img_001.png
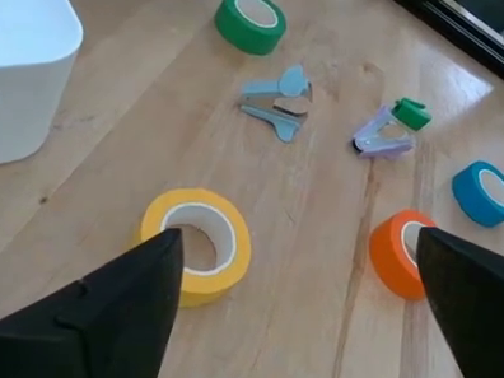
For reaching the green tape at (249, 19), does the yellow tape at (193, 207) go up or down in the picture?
Up.
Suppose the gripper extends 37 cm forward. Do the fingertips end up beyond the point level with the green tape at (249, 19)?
Yes.
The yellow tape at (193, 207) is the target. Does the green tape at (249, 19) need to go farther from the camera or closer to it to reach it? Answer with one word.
Closer.
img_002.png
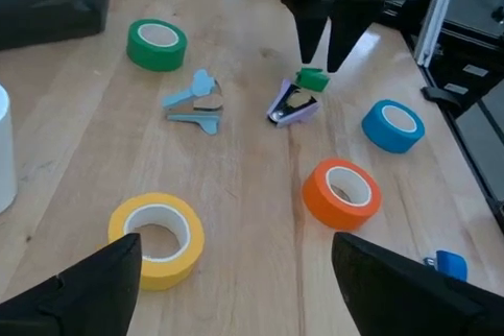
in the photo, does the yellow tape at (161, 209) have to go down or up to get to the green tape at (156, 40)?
Up.
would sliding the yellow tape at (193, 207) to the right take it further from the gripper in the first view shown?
No.
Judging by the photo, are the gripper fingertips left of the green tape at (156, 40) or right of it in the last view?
Right.
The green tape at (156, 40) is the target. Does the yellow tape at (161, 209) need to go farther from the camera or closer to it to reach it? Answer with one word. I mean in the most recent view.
Farther.
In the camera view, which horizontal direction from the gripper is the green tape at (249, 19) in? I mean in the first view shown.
Left.
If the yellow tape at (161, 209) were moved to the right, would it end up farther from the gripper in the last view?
No.
